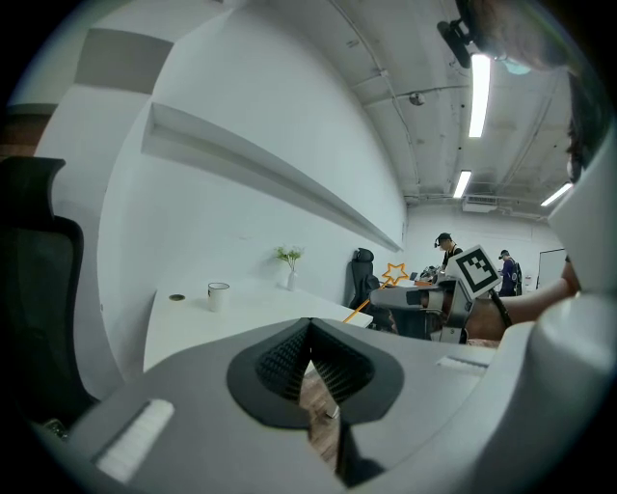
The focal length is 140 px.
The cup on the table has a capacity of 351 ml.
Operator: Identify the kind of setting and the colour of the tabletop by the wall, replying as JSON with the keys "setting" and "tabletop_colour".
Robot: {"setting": "indoor room", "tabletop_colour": "white"}
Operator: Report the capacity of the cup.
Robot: The cup has a capacity of 351 ml.
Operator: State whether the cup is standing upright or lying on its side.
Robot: The cup is standing upright.
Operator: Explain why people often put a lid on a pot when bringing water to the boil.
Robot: A lid keeps heat and steam in, so the water boils faster and less energy is used.
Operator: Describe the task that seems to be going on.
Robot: Someone seems to be using a gripper to handle an orange stick with a star on its end beside a table.
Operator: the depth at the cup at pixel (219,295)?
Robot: approximately 0.452 meters
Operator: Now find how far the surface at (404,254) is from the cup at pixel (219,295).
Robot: approximately 4.907 meters
